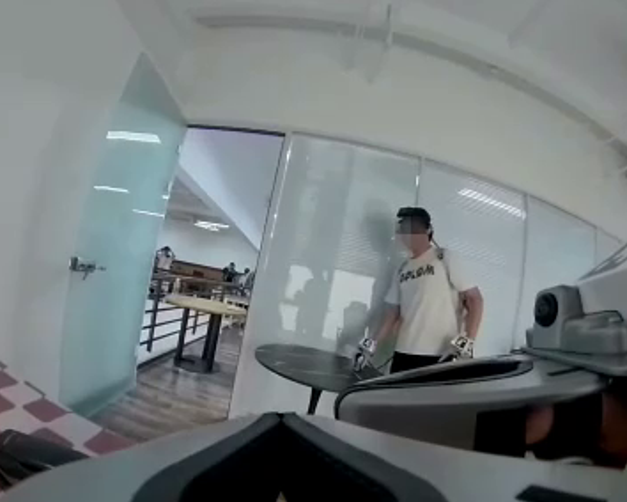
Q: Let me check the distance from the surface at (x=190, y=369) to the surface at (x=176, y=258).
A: 1.51 meters.
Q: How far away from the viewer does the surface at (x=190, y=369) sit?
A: 2.57 meters.
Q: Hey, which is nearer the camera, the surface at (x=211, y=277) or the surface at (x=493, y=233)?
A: The surface at (x=493, y=233).
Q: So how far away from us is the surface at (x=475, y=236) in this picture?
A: 2.10 meters.
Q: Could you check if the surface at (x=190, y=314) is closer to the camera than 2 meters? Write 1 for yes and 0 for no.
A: 0
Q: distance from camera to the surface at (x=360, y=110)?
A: 2.16 meters.
